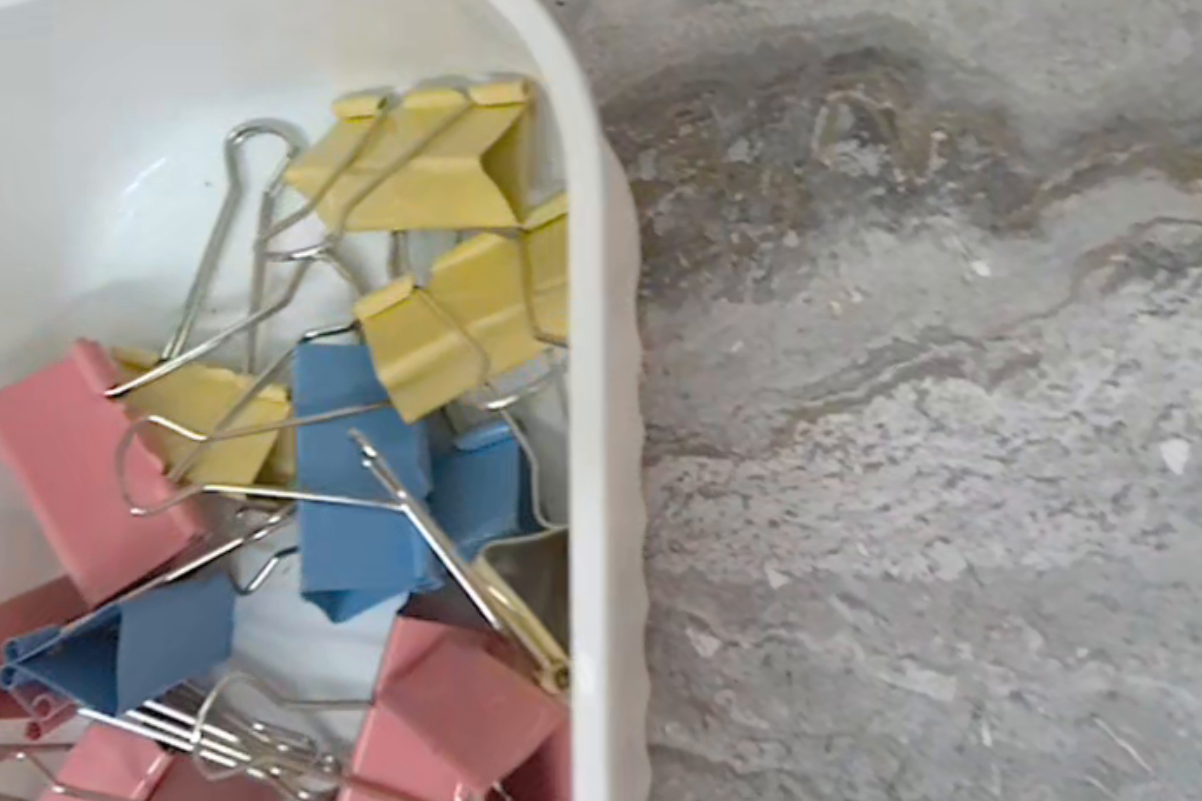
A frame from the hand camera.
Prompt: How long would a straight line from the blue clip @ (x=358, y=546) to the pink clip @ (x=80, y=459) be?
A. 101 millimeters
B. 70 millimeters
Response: B

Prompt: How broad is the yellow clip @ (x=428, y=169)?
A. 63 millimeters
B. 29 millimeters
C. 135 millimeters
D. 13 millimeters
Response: B

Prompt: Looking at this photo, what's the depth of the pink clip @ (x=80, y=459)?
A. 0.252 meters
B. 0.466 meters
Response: A

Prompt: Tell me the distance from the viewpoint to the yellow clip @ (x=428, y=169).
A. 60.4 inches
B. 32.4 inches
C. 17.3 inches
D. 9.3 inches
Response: D

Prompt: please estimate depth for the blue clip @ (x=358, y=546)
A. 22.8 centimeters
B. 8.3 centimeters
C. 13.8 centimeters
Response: A

